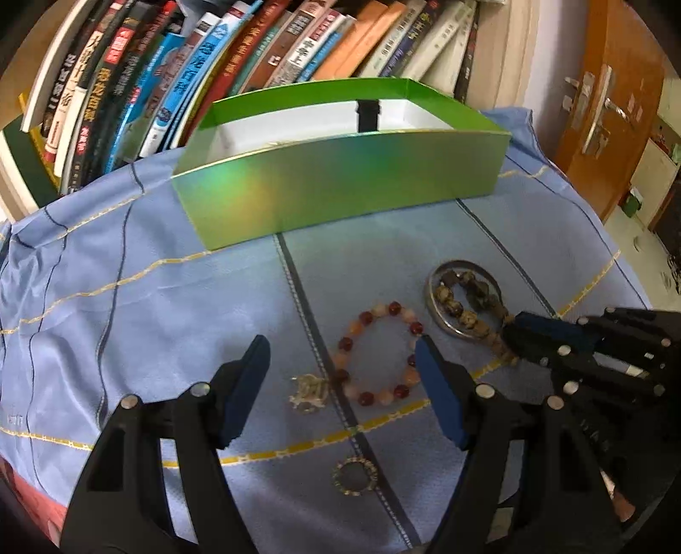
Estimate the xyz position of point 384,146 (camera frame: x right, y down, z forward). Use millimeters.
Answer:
(30, -85, 163)

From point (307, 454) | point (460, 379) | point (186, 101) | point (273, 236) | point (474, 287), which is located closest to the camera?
point (460, 379)

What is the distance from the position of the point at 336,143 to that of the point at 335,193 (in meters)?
0.04

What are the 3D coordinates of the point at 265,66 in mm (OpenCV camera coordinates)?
(-93, -254, 243)

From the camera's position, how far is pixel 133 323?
0.15 meters

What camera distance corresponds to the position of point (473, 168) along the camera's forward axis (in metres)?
0.20

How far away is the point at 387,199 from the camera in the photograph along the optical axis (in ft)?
0.67

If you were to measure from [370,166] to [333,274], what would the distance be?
0.260 ft

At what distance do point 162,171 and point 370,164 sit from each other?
0.27m

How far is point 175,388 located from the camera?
12.5 cm

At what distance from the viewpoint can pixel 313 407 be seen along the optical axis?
0.13m

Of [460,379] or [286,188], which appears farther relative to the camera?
[286,188]

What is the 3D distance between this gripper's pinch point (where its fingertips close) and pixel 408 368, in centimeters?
4.4

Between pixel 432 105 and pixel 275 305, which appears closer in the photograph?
pixel 275 305

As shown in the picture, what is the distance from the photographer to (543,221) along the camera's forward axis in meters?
0.21

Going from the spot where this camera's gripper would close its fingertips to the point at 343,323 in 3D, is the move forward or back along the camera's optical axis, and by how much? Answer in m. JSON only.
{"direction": "forward", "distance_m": 0.025}

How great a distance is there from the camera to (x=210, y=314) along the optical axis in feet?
0.52

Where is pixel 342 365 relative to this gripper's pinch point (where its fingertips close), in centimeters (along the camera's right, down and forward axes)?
(0.1, 1.8, 1.0)

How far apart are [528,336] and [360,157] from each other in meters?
0.15

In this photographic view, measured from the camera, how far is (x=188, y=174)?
13.5cm

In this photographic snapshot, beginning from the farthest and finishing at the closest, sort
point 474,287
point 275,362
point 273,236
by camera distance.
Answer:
point 273,236 → point 474,287 → point 275,362

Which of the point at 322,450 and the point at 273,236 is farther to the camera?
the point at 273,236

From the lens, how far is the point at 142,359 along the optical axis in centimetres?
13.4

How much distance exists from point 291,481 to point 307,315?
9.9cm

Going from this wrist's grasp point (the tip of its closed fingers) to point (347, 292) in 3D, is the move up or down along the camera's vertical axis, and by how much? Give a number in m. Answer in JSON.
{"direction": "up", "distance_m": 0.021}

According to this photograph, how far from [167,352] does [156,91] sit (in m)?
0.32

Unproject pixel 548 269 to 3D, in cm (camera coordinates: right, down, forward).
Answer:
(18.0, -0.1, 17.4)
